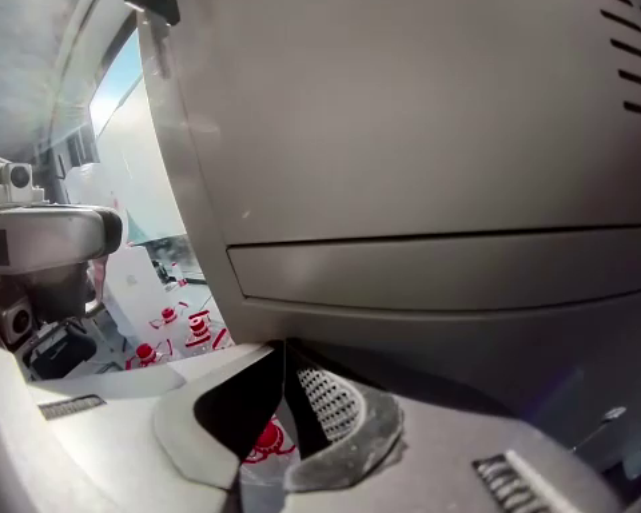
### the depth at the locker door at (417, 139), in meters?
~0.051 meters

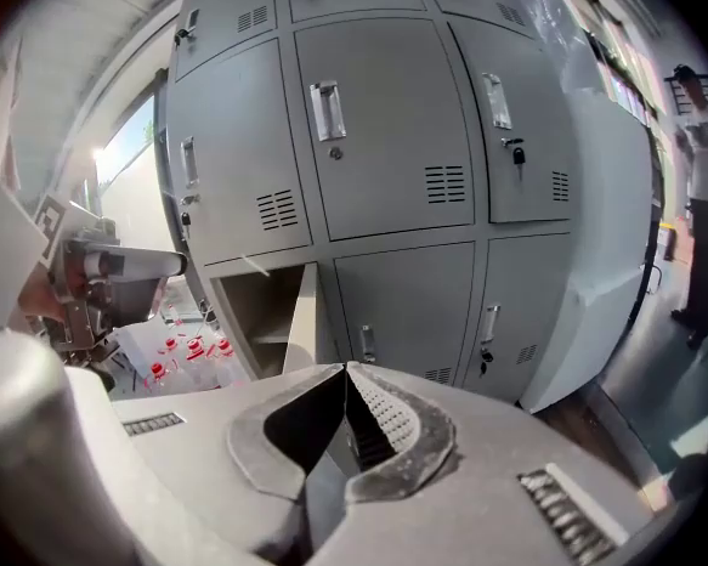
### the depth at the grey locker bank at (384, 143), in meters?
~0.242 meters

